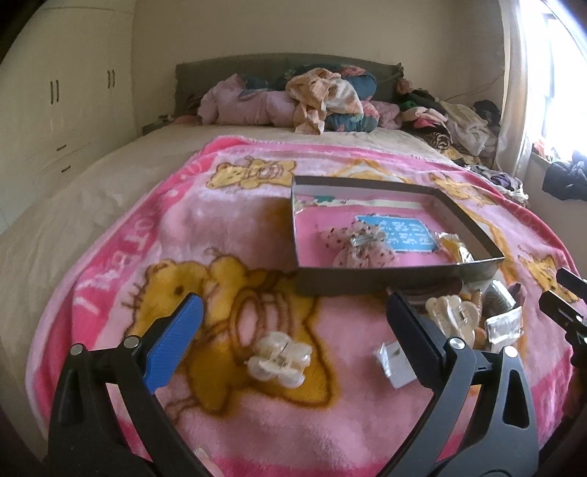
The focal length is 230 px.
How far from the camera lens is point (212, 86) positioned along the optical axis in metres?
1.647

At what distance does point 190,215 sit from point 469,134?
1886 millimetres

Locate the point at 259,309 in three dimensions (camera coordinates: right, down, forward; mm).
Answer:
(-32, 71, 203)

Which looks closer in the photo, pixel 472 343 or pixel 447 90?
pixel 472 343

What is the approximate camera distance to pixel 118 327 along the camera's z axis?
0.534 feet

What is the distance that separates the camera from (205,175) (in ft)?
1.616

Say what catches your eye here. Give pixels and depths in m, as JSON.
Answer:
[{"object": "bow", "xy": [358, 244], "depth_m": 0.247}]

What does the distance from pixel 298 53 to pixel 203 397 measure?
7.538 ft

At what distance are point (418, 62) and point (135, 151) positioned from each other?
2.510 meters

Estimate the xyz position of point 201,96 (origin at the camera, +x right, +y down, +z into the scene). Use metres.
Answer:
(-0.818, -1.223, 1.635)

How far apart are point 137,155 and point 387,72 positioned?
6.796 ft

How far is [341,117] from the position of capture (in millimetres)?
1078

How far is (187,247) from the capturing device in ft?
0.907

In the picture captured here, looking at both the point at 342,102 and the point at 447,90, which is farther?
the point at 447,90

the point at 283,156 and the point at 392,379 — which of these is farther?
the point at 283,156

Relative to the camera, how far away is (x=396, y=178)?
0.509 meters

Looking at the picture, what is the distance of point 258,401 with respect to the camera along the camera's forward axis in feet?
0.428

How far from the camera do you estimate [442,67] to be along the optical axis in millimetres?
1477
